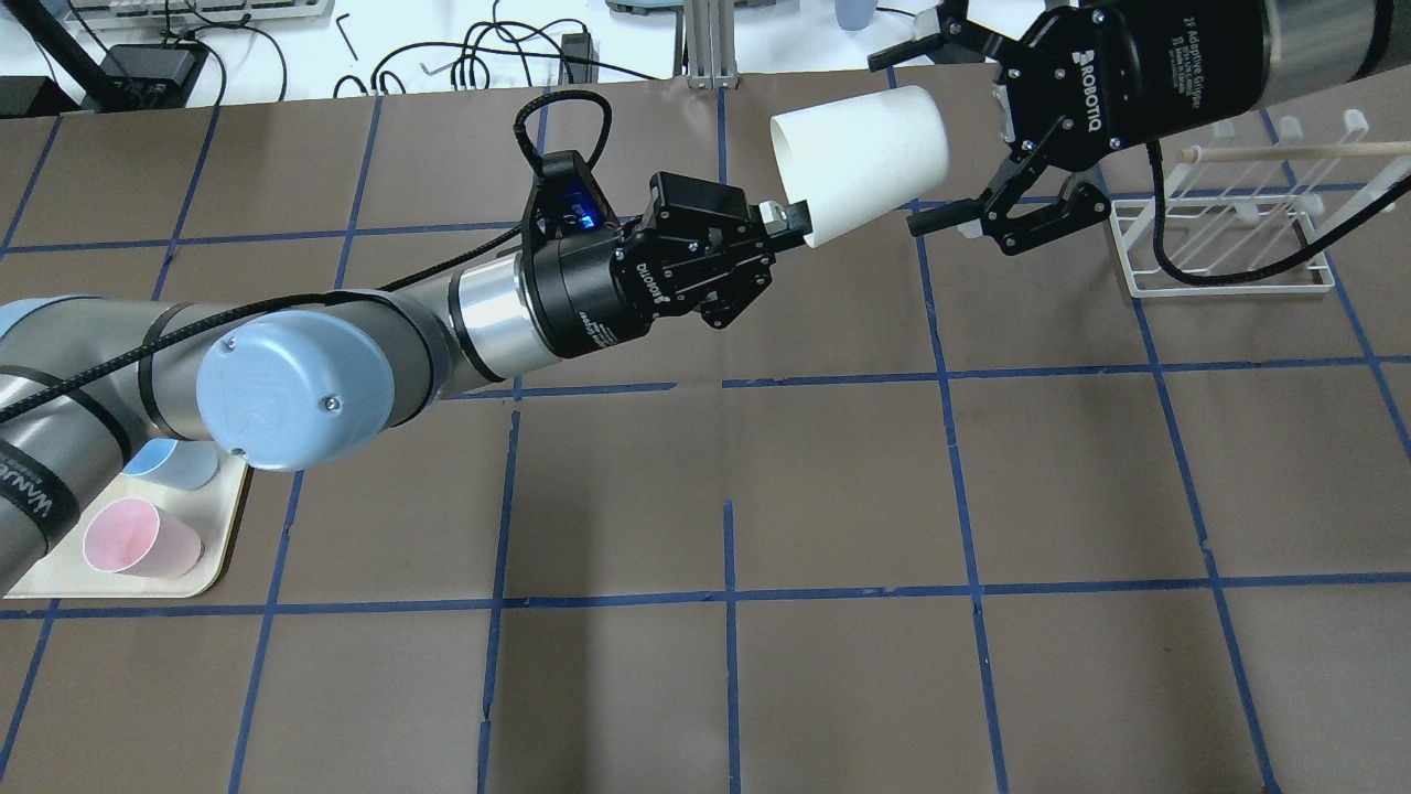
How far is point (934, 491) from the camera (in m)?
0.822
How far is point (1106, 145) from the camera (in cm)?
40.4
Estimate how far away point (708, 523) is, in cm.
81.9
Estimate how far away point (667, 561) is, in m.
0.802
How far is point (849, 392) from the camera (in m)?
0.870
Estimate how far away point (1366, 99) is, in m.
1.000
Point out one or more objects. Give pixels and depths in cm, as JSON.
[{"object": "blue cup on desk", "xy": [852, 14], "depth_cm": 117.8}, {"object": "aluminium frame post", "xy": [711, 24], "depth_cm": 97.2}]
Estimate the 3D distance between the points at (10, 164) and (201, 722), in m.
0.876
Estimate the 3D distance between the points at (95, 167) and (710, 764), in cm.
115.5
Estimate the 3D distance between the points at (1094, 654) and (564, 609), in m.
0.523
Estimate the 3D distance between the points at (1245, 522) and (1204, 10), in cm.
62.5
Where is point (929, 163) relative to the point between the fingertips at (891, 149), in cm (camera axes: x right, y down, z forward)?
1.7, 1.2, -1.5
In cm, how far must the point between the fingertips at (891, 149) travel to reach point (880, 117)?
2.7
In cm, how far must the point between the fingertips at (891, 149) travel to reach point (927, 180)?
2.9
